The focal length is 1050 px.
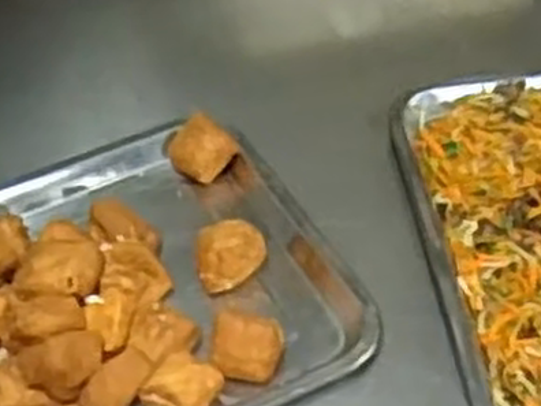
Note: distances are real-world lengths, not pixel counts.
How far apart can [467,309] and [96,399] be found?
0.28 m

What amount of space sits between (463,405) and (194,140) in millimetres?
328

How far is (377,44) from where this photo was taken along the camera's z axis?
42.35 inches

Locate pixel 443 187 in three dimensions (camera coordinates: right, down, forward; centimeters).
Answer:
(14.2, -1.2, 86.4)

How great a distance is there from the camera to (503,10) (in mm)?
1101

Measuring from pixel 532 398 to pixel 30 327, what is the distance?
1.122 ft

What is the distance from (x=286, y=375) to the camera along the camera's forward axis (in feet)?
2.44

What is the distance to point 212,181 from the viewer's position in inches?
35.43

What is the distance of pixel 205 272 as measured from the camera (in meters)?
0.81

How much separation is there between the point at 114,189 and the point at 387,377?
0.30 metres

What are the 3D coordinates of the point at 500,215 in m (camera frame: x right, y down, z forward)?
(0.183, 0.010, 0.831)

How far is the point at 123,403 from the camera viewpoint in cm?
70.7

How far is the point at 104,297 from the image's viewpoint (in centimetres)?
75.4

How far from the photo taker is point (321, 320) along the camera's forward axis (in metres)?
0.78

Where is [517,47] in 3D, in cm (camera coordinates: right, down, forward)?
(25.4, -15.9, 108.7)

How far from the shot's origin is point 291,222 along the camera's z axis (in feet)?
2.79
